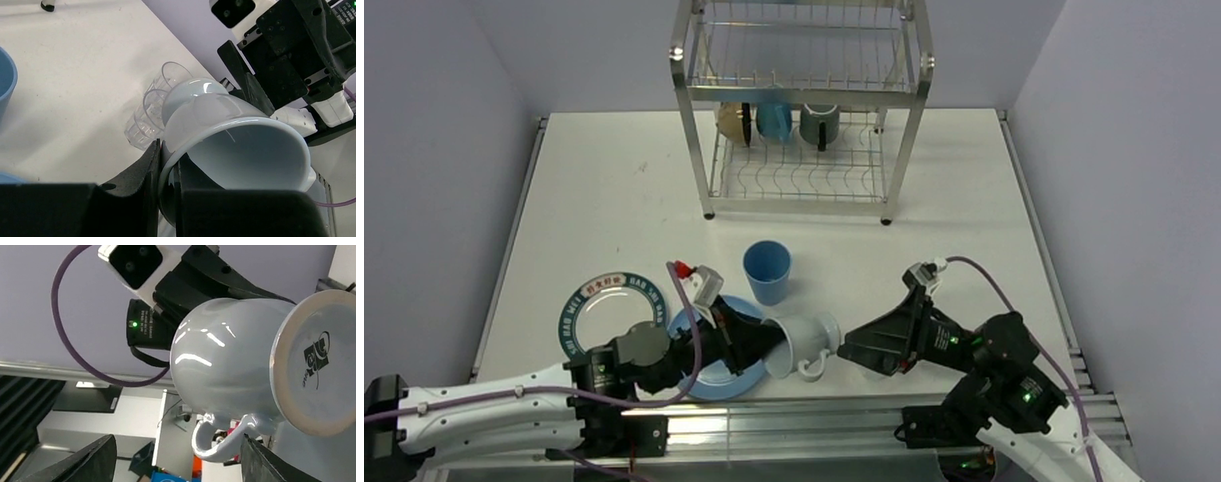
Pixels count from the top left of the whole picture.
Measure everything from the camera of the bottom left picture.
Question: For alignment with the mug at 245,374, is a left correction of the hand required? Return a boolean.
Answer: false

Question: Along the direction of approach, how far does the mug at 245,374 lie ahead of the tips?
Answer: around 3.3 cm

